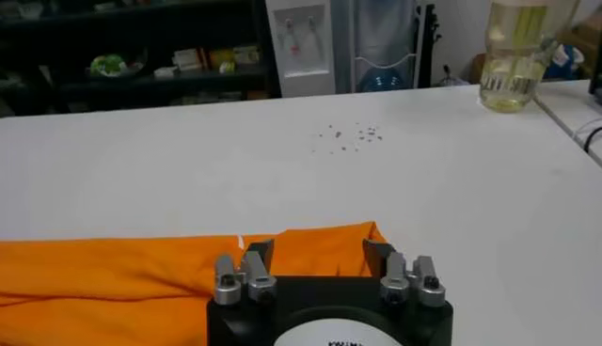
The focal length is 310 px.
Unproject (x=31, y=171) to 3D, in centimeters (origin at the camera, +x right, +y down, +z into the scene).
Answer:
(-49.8, -0.9, 56.4)

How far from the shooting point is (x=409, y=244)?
0.341 metres

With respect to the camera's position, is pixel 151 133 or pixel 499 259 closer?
pixel 499 259

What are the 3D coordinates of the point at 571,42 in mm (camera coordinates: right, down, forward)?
(1338, -669, 1551)

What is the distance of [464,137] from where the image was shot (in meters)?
0.477

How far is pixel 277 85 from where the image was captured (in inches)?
72.77

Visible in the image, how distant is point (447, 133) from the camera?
1.614 feet

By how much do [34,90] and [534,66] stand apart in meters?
2.622

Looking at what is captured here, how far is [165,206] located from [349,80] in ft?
5.573

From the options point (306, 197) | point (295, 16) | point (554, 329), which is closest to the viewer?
point (554, 329)

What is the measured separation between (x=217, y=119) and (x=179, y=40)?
1584 mm

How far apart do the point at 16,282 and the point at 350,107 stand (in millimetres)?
548

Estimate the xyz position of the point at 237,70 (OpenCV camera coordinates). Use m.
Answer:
(-0.381, -0.605, 1.768)

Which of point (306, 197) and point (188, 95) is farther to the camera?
point (188, 95)

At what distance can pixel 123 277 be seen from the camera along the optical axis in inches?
13.85

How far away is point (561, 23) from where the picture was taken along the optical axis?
42.1 cm

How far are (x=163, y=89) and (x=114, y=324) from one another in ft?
6.721

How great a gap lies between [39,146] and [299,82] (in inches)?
47.68

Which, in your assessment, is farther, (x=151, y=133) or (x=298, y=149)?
(x=151, y=133)

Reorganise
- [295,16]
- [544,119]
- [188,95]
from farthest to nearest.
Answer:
1. [188,95]
2. [295,16]
3. [544,119]

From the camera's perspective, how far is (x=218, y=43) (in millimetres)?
1885

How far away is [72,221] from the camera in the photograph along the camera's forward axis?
1.450ft

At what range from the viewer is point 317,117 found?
58.1cm
